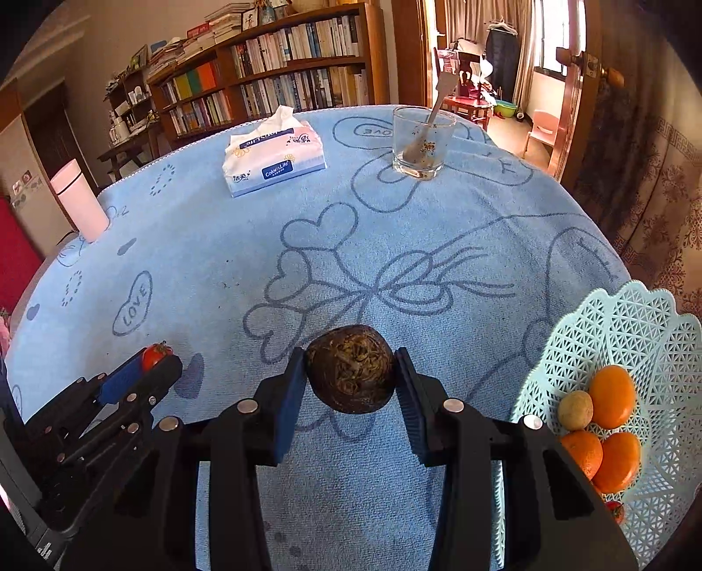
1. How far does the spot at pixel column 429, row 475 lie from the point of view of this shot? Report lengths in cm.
12.2 centimeters
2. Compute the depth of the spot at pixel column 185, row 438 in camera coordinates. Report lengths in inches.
2.4 inches
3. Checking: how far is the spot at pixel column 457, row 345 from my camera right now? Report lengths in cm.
17.0 centimeters
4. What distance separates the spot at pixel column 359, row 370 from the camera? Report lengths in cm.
10.5 centimeters
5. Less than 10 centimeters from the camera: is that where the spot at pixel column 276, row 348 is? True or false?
false
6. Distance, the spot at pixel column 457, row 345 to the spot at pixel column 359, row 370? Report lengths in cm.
9.5 centimeters
